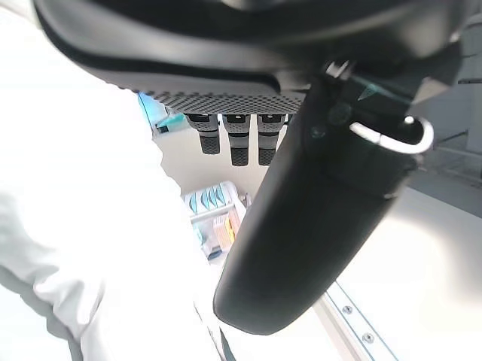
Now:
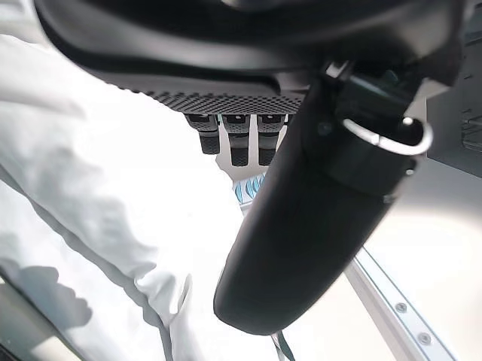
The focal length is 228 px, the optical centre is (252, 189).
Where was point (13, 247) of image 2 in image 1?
out of view
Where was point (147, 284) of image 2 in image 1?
[49, 290]
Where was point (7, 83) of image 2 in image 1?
out of view
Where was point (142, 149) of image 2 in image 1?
[54, 143]
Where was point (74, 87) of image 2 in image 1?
out of view
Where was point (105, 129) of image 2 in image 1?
[2, 118]
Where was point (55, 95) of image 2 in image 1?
out of view
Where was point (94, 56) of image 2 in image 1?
on the gripper
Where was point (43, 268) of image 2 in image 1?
out of view
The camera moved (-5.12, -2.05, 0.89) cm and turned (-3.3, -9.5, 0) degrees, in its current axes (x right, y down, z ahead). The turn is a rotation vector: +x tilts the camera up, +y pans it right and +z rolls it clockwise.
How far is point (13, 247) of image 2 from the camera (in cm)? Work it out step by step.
Match in image 1: out of view, so can't triangulate
Depth by eye ~ 20.2 cm
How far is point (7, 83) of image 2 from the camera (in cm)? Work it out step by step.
Match in image 1: out of view, so can't triangulate
Depth by eye ~ 17.8 cm
